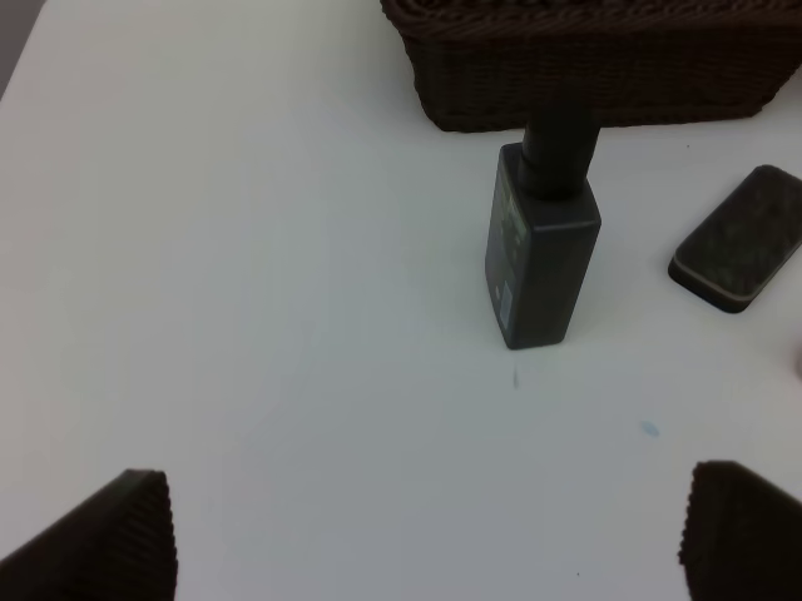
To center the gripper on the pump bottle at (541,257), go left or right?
Right

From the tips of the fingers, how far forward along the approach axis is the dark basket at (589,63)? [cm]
38.1 cm

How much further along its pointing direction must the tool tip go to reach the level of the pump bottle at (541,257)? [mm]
227 mm

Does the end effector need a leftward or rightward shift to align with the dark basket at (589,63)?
Right

